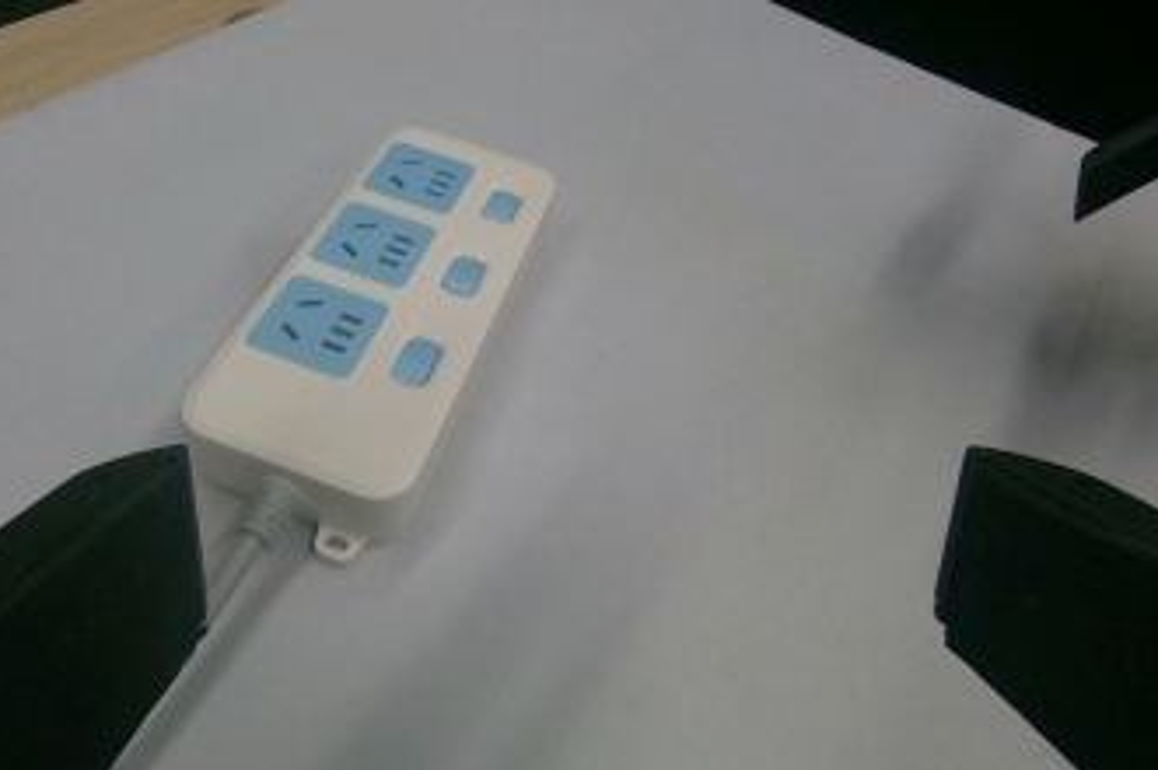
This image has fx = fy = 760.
Hit the white power strip from its left side, as seen in the image: would it move toward the picture's middle? yes
If the camera panned left, would the white power strip's distance from the centre of the view grow? no
